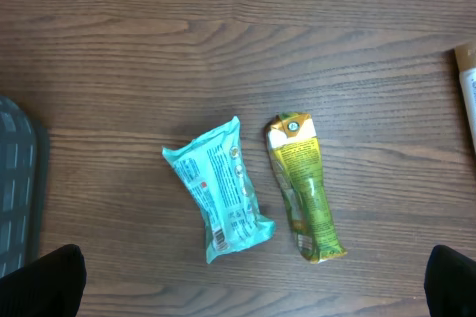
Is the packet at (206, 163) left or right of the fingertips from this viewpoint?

Left

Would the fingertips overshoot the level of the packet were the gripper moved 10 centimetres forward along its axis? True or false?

False

